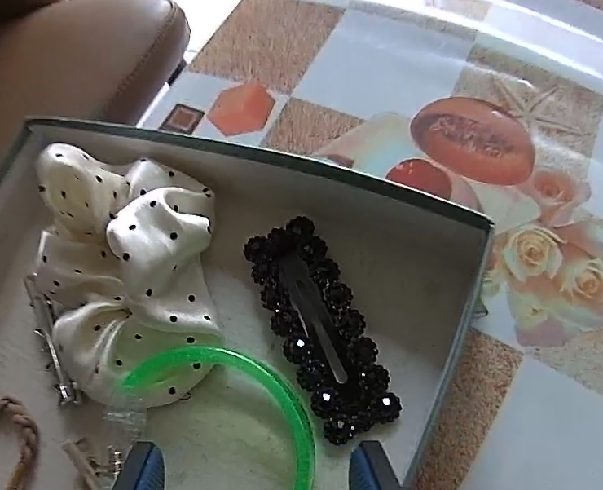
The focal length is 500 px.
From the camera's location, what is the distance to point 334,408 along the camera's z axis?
159 mm

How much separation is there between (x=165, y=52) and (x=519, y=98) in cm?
38.5

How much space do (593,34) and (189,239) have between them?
218 millimetres

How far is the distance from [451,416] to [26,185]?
214 millimetres

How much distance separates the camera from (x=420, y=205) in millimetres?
155

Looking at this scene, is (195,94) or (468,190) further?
(195,94)

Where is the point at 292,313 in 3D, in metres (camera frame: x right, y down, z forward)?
(-0.003, 0.023, 0.171)

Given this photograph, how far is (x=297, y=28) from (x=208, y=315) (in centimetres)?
15.6

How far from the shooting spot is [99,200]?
0.170m

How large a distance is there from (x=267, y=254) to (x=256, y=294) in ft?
0.050

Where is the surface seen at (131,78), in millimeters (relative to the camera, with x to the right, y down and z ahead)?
(-161, -169, 456)

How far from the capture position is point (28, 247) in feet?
0.722

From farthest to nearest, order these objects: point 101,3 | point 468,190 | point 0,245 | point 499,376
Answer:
point 101,3 > point 0,245 > point 468,190 > point 499,376

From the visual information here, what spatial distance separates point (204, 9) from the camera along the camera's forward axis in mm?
1141

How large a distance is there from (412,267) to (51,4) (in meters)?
0.616

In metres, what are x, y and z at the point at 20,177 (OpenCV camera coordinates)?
(-0.134, -0.037, 0.215)

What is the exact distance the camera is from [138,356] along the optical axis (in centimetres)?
16.8

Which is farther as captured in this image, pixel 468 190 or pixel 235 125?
pixel 235 125

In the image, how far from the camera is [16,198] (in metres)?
0.216

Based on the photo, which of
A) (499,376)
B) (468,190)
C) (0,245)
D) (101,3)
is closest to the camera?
(499,376)

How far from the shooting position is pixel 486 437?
153 mm

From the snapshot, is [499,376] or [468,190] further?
[468,190]

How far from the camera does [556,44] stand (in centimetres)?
20.8
